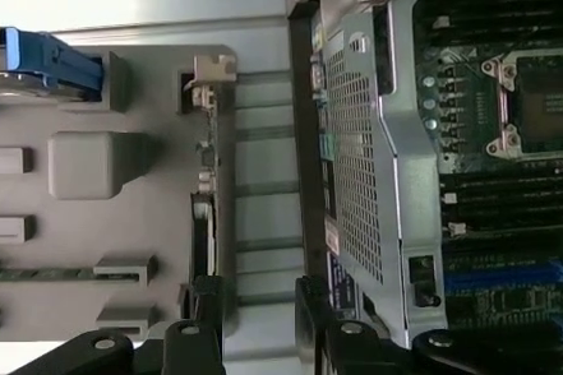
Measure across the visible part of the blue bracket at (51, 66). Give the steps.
Actual size ≈ 2.2 cm
Edges: (48, 87), (57, 40)
Apparent size = √((57 − 48)² + (87 − 40)²) = 48 px
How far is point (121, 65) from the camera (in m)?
0.340
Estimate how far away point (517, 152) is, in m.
0.343
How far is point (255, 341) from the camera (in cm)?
36.3
